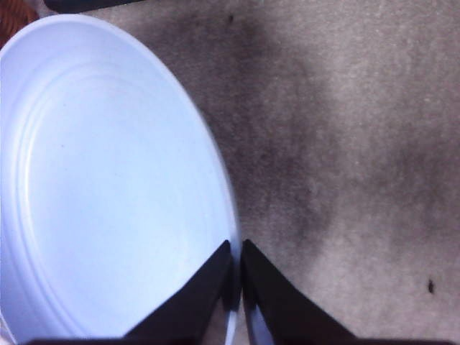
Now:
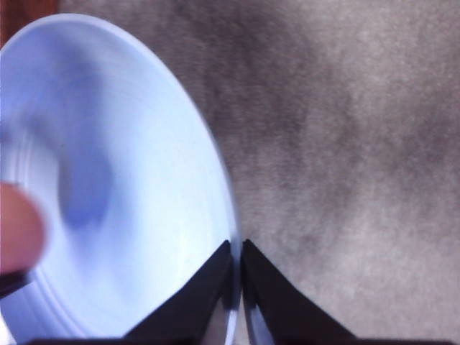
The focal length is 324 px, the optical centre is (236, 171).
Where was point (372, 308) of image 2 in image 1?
out of view
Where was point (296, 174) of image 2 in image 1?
hidden
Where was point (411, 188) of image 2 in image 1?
[371, 287]
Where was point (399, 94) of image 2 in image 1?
[354, 193]
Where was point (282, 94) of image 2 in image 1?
[246, 182]
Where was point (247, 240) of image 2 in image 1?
on the gripper
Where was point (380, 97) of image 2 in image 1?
[337, 194]
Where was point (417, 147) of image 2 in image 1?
[374, 246]
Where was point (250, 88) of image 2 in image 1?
hidden
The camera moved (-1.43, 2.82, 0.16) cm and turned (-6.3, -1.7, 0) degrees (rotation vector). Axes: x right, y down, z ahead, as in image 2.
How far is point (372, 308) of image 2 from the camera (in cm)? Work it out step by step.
Same point in image 1: out of view, so can't triangulate
Depth ≈ 16.1 cm
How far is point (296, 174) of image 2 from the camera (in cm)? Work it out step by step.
Same point in image 1: hidden, so can't triangulate
Depth ≈ 17.6 cm
